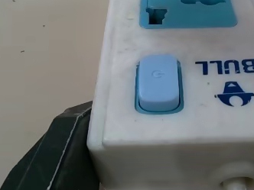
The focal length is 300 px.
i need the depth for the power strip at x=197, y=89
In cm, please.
7.7 cm
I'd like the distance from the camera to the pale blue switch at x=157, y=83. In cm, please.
7.5 cm
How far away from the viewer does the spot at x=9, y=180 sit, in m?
0.065 m
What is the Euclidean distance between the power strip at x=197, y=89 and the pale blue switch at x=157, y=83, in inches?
0.4 in
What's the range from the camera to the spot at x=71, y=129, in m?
0.074 m
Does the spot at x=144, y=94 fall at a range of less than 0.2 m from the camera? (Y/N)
Y
